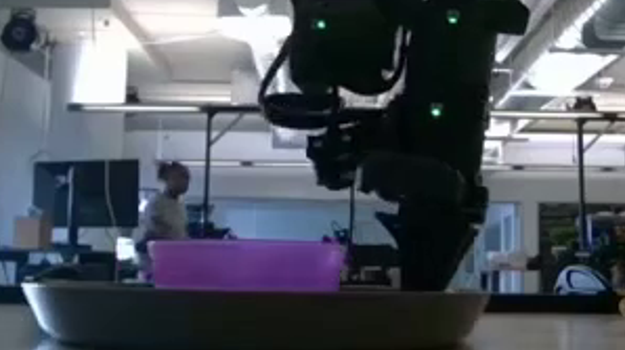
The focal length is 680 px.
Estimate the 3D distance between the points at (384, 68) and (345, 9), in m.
0.05
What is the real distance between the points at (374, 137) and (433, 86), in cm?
4.9
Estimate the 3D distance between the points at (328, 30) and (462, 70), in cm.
9.1
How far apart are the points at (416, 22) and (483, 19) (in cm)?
4.2
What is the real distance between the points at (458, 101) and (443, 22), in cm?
5.2
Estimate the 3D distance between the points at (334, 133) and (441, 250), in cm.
10.0
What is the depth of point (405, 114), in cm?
44.1
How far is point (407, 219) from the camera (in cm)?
42.0
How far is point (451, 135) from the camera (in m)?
0.43
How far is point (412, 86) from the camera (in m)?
0.44
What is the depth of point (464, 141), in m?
0.43
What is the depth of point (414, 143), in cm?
43.2
